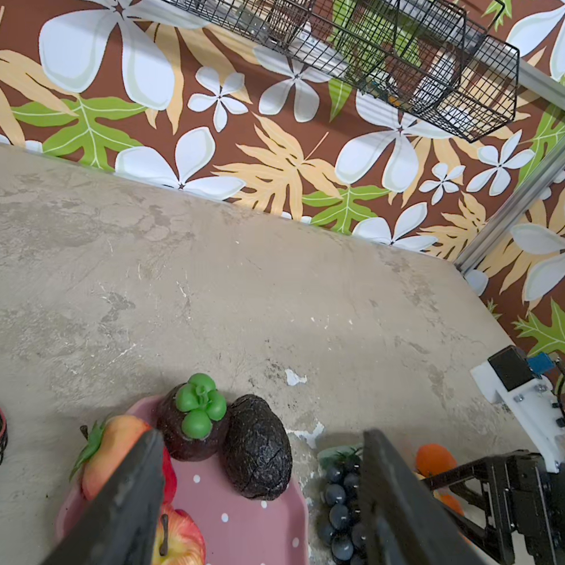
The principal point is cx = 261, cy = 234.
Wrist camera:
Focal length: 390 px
Query: Starting at the gripper's fingertips, how far do you go along each camera axis (x right, y down, z forward) to get to the dark bumpy avocado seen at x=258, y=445? Answer in mm as x, y, z.
Result: (-3, 112, 223)
Query: In mm, how far is the green-topped mangosteen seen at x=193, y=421 from the fingertips along x, y and z, given camera axes x right, y down, z forward? Positive values mean it lies in that axis's positive direction from the fingertips.
Result: (-54, 88, 211)
